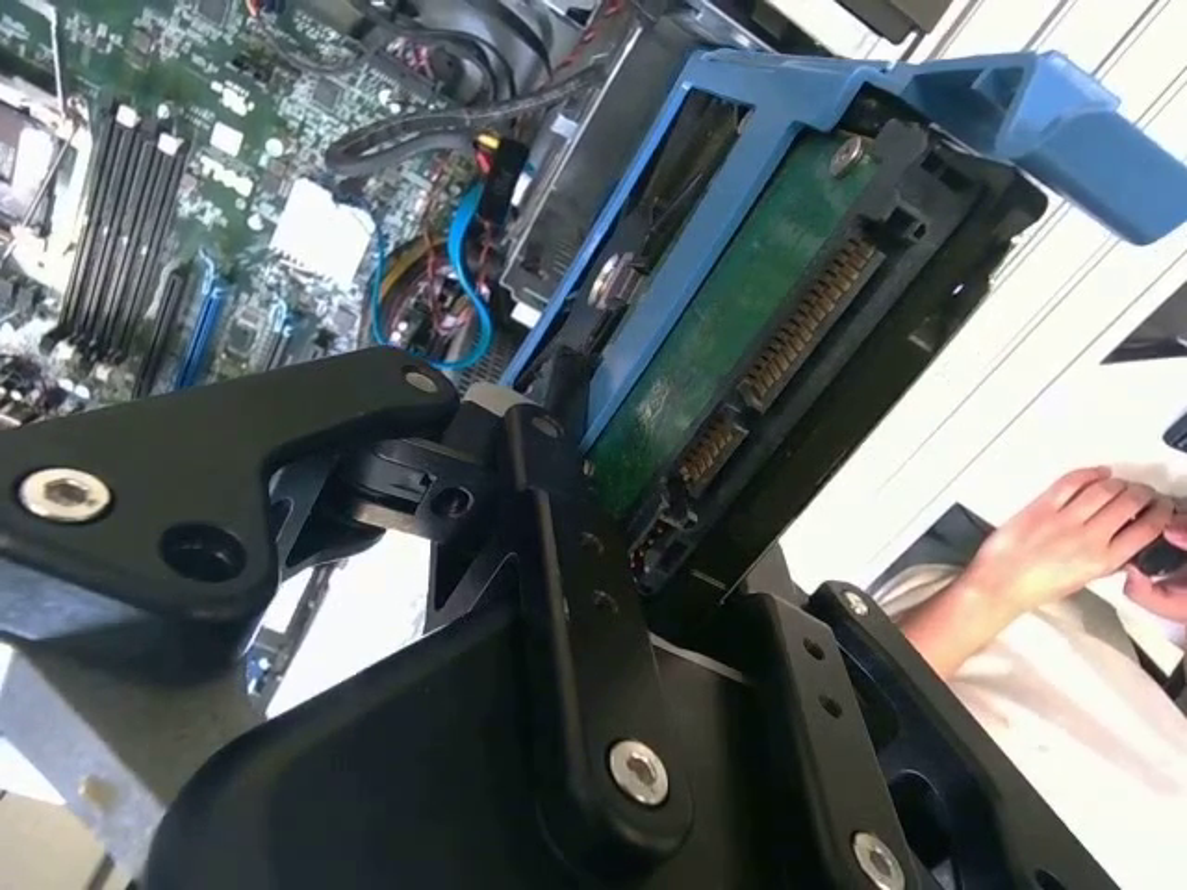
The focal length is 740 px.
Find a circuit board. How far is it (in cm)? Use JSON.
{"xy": [188, 69], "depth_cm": 35.4}
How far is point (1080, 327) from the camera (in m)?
0.448
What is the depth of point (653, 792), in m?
0.065
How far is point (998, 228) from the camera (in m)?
0.085
